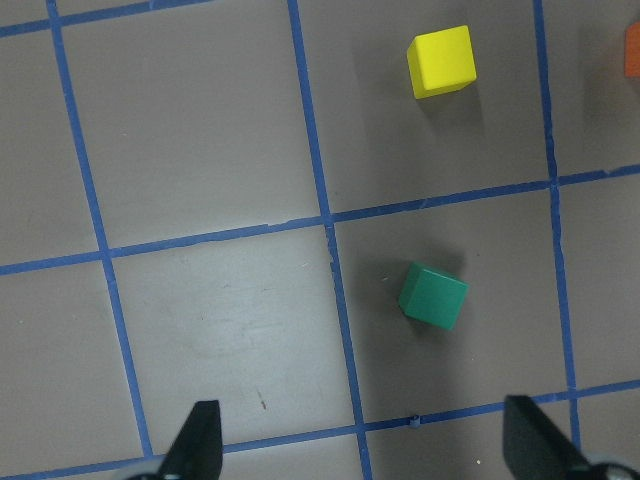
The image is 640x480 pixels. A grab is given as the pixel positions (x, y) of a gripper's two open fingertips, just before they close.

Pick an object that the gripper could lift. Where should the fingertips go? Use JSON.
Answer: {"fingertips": [[405, 37], [470, 92]]}

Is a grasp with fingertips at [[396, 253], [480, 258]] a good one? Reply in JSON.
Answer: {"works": false, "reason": "slips"}

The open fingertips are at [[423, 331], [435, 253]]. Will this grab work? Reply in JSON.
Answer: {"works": true}

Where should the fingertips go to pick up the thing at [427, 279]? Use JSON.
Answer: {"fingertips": [[388, 282], [469, 300]]}

